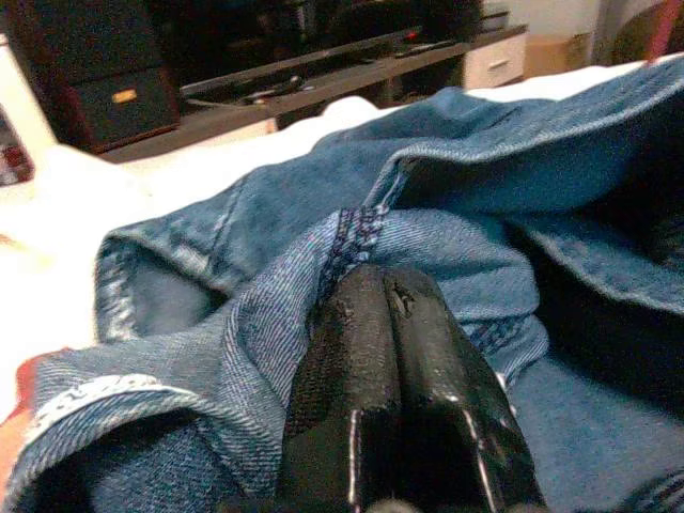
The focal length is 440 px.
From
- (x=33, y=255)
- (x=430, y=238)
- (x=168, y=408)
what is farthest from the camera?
(x=33, y=255)

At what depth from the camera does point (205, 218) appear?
4.65 inches

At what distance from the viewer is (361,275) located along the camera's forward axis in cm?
8.2

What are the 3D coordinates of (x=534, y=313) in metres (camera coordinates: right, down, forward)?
(0.057, 0.018, 0.131)

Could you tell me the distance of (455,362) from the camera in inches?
2.52

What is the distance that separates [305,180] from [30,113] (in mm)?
1059

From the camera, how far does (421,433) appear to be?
5.9cm

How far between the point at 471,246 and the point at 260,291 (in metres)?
0.054

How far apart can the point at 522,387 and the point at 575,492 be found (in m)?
0.027

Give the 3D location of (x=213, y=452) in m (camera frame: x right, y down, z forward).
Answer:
(-0.021, 0.030, 0.066)

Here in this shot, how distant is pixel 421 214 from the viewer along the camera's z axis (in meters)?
0.104

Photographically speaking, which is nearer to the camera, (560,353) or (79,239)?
(560,353)

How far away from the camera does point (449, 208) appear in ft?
0.368

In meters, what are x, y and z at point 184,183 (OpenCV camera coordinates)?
(-0.154, -0.068, 0.406)

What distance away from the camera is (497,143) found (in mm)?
106

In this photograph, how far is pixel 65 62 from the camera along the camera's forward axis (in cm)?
94.1

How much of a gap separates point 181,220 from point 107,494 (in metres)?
0.074

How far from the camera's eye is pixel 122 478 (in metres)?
0.063

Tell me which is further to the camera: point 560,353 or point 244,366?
point 560,353

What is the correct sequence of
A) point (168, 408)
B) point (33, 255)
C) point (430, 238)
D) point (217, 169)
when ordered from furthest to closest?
point (217, 169) > point (33, 255) > point (430, 238) > point (168, 408)

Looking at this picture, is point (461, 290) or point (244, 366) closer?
point (244, 366)
